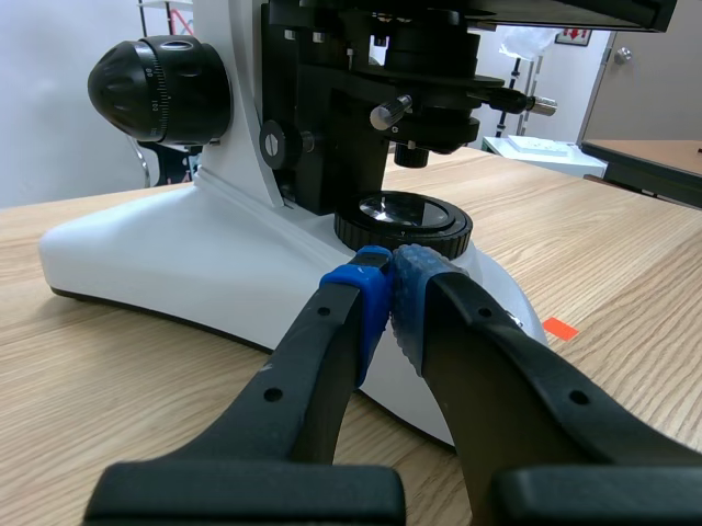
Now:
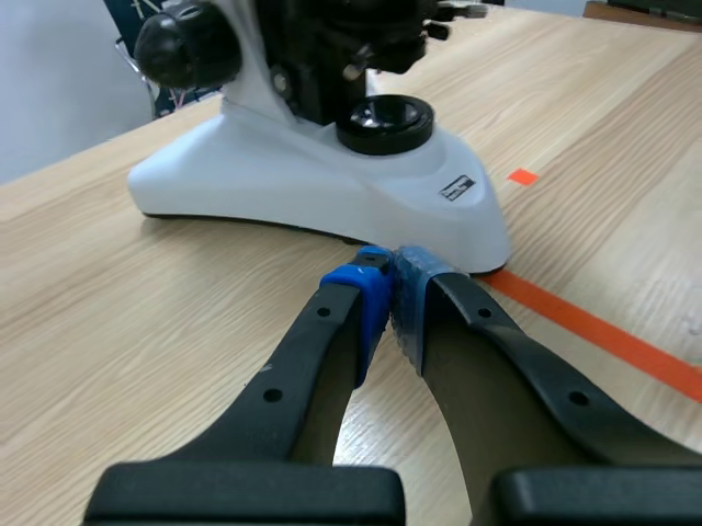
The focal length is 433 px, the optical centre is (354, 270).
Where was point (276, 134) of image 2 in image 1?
[255, 215]
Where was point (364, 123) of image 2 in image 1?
[376, 216]
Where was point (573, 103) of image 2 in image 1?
[602, 255]
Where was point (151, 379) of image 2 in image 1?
out of view
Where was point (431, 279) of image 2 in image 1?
on the gripper
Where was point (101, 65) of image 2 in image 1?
[108, 146]
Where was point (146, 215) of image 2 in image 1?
[55, 291]
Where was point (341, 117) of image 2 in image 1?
[345, 206]
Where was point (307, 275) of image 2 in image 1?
hidden
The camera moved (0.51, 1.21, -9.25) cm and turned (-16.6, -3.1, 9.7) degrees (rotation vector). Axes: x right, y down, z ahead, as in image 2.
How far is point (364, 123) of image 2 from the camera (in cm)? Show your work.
Match in image 1: (376, 216)
Lens distortion: small
With the camera's turn undone = (376, 216) rotated by (16.6, 3.1, -9.7) degrees = (381, 75)
Parallax in y = 75 − 123 = -48 px
Pixels from centre = 75 − 270 = -195 px
Depth = (focal length × move down − pixels from centre × move ahead) / parallax = (433 × 1.21 − (-195) × (-9.25)) / (-48) = (523.93 − 1803.75) / (-48) = -1279.82 / (-48) = 26.7 cm
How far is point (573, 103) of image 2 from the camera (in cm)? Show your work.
Match in image 1: (602, 255)
Lens distortion: small
With the camera's turn undone = (602, 255) rotated by (16.6, 3.1, -9.7) degrees = (635, 72)
Parallax in x = 635 − 573 = 62 px
Pixels from centre = 635 − 354 = 281 px
Depth = (focal length × move right − pixels from centre × move ahead) / parallax = (433 × 0.51 − 281 × (-9.25)) / 62 = (220.83 − (-2599.25)) / 62 = 2820.08 / 62 = 45.5 cm
